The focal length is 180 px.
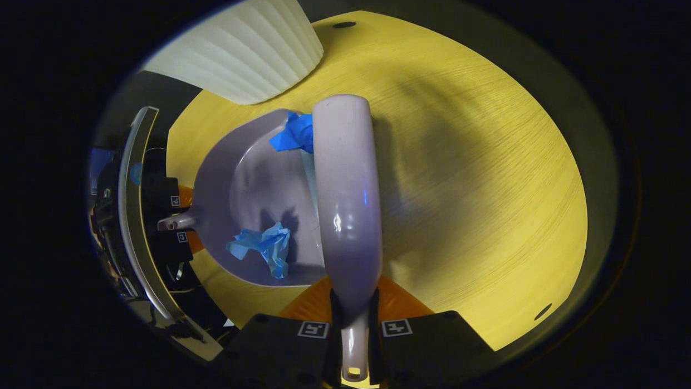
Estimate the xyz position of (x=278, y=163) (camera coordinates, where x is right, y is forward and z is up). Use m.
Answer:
(-0.088, 0.220, 0.047)

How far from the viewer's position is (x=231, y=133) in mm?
199

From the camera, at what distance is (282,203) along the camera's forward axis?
216mm

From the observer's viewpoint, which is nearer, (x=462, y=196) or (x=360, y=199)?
(x=360, y=199)

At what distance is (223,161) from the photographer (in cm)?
22.1

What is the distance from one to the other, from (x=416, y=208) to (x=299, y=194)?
13.7cm

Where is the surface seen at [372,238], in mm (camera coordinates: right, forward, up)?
(15, 97, -28)

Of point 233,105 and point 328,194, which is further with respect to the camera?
point 233,105

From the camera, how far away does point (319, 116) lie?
10.1cm

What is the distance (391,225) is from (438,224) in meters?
0.054

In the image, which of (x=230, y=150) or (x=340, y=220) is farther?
(x=230, y=150)

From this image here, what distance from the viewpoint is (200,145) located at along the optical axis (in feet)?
0.948

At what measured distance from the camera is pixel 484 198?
162 mm

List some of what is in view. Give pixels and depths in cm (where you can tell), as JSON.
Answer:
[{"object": "dustpan", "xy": [246, 189], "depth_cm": 23.3}, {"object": "bin", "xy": [241, 49]}, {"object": "grey broom", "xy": [344, 199], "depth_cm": 9.5}]

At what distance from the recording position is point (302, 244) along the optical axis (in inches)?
8.09

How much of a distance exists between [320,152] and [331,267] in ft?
0.255

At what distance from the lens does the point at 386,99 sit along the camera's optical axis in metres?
0.200

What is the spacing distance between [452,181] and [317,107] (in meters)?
0.162
